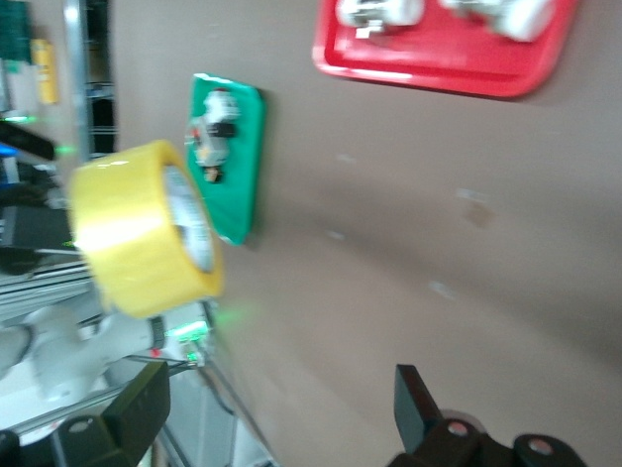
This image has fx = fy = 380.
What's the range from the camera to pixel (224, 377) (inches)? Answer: I'd say 41.1 in.
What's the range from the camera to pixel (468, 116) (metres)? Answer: That's 0.450 m.
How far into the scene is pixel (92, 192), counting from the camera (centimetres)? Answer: I'd say 19.1 cm.
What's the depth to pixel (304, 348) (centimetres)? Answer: It's 75.5 cm away.
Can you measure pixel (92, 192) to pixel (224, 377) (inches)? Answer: roughly 37.6 in
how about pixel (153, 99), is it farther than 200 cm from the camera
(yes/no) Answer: No.
